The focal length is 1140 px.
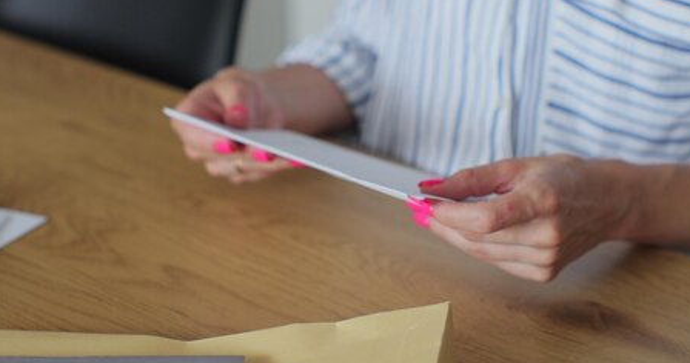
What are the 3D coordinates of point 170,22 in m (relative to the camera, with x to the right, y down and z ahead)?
(-0.22, -0.20, 1.42)

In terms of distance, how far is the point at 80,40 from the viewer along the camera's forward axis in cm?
148

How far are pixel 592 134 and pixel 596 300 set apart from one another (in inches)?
11.7

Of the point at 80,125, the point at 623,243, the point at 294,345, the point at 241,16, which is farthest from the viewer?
the point at 241,16

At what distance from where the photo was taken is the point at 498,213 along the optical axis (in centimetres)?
75

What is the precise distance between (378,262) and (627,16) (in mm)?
339

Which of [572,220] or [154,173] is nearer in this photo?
[572,220]

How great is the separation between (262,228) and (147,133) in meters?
0.24

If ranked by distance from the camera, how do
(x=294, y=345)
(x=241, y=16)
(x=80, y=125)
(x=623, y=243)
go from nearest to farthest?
(x=294, y=345) → (x=623, y=243) → (x=80, y=125) → (x=241, y=16)

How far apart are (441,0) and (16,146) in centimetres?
43

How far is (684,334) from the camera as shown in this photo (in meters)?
0.76

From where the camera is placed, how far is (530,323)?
0.77 metres

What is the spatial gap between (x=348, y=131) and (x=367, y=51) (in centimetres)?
9

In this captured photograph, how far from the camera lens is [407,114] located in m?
1.19

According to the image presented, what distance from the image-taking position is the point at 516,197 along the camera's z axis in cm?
77

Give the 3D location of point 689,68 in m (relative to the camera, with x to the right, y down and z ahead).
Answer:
(0.30, -0.10, 1.00)

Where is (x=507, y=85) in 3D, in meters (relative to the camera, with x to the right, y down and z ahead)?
(0.15, -0.09, 1.08)

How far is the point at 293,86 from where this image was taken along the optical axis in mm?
1152

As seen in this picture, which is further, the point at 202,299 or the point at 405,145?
the point at 405,145

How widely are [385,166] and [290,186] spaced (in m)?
0.14

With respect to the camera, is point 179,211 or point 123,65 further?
point 123,65

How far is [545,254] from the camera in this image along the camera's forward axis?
2.59ft

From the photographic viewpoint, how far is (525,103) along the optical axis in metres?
1.09
